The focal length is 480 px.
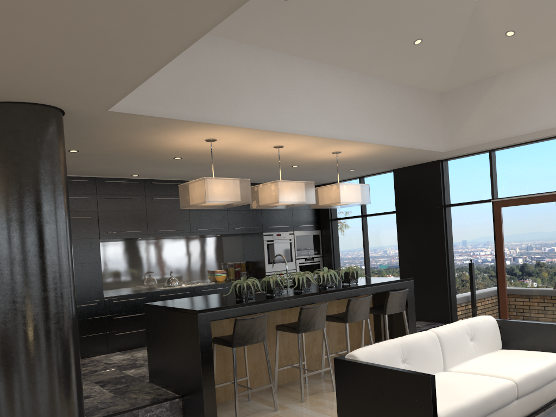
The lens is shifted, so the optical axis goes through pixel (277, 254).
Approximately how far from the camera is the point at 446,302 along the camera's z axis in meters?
7.35

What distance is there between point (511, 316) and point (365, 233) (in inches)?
114

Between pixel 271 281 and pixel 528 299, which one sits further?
pixel 528 299

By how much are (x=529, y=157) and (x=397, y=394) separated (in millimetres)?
4742

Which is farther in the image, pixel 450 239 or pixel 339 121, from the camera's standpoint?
pixel 450 239

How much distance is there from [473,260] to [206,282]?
421cm

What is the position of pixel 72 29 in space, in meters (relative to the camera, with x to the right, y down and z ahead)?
(-1.03, -1.13, 2.41)

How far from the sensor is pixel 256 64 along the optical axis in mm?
4699

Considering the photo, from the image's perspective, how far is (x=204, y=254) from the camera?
8572mm

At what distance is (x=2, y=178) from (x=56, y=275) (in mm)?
779

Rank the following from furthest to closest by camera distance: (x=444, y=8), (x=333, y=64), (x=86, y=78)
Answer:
(x=333, y=64) → (x=444, y=8) → (x=86, y=78)

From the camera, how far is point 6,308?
11.3 ft

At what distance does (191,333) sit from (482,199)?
4.78m

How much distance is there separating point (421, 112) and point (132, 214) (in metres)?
4.31

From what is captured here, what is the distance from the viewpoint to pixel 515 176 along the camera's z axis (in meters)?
6.52

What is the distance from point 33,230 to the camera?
3469mm

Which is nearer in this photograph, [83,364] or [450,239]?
[83,364]

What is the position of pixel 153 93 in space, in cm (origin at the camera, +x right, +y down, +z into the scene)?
(-105, -135, 402)

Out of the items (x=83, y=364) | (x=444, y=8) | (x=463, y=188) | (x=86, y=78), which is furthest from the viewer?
(x=463, y=188)

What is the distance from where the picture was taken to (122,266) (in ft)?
25.1

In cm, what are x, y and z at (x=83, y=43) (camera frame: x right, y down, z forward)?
(-104, -113, 257)

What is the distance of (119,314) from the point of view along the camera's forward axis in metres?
6.91

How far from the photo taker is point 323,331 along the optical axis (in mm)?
5088
